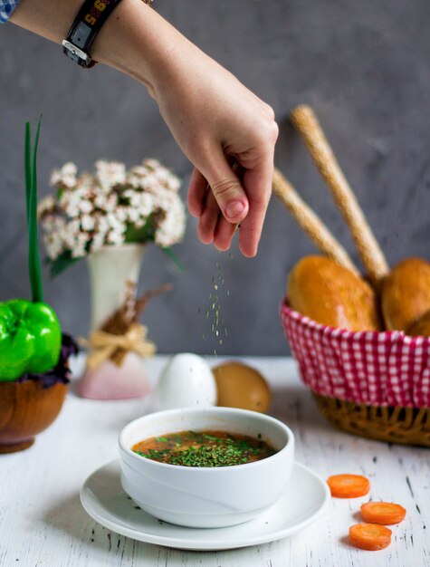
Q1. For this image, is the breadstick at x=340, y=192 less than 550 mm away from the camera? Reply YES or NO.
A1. NO

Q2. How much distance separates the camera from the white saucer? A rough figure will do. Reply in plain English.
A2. It's 757 mm away.

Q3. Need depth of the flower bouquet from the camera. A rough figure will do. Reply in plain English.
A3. Roughly 1043 mm.

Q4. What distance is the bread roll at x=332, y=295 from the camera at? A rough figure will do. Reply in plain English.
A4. About 958 mm.

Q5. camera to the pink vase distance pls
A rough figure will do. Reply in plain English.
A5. The camera is 1058 mm from the pink vase.

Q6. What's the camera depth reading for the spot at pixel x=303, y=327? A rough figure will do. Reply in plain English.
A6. Roughly 936 mm.

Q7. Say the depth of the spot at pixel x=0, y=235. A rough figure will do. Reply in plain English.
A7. I'd estimate 1152 mm.

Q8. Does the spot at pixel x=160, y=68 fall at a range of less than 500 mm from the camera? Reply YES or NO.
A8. NO

